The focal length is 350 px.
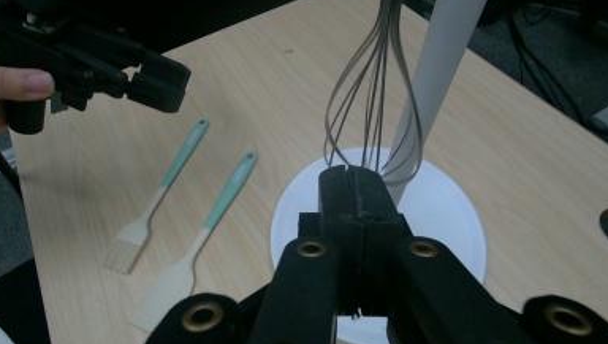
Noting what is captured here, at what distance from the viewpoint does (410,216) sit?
1.133 feet

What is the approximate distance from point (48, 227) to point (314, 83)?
0.35 meters

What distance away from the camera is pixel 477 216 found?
340mm

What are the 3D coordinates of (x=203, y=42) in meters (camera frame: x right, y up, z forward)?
(-0.156, 0.202, 0.540)

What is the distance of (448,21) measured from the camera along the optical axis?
137 millimetres

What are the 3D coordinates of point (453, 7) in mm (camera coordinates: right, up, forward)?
(59, 65, 132)

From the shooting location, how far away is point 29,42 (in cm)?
23.3

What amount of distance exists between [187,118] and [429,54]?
1.196 ft

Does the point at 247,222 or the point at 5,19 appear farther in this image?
the point at 247,222

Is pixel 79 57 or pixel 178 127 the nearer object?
pixel 79 57

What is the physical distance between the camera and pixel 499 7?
1.49 meters

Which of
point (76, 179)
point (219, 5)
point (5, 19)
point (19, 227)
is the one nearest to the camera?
point (5, 19)

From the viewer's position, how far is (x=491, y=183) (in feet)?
1.22

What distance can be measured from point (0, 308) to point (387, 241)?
0.50 m

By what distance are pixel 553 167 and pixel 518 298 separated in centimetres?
16.7

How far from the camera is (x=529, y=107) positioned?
430 millimetres

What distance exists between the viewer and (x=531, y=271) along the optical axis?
317 millimetres
